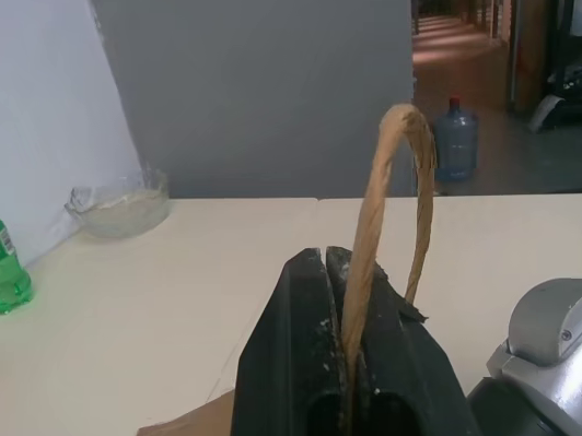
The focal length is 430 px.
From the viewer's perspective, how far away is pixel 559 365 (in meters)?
0.17

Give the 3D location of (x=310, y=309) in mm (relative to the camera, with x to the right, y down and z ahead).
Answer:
(3, 14, 67)

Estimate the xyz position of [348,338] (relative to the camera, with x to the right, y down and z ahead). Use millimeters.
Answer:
(8, 17, 62)

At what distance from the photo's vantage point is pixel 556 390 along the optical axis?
16.3 cm

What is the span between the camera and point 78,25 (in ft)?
2.34

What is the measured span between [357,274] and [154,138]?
82.9 cm

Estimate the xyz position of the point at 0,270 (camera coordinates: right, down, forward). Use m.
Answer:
(-0.348, 0.063, 0.511)

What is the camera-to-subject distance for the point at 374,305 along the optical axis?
2.63 inches

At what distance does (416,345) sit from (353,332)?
10 mm

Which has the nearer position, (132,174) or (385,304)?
(385,304)

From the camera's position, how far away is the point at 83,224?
0.67m

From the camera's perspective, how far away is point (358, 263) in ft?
0.22

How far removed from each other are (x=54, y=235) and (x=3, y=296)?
0.17m

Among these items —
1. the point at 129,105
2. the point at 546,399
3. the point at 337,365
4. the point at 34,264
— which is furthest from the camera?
the point at 129,105

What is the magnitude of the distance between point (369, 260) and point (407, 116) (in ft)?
0.07

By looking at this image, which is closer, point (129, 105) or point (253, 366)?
point (253, 366)

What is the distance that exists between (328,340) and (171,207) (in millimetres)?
729

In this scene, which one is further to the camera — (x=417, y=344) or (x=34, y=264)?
(x=34, y=264)

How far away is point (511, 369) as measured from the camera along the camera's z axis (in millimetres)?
184

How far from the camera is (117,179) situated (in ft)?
2.64

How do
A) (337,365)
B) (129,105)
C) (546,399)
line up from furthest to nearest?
(129,105), (546,399), (337,365)

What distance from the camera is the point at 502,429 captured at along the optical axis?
176mm

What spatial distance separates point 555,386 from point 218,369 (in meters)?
0.28
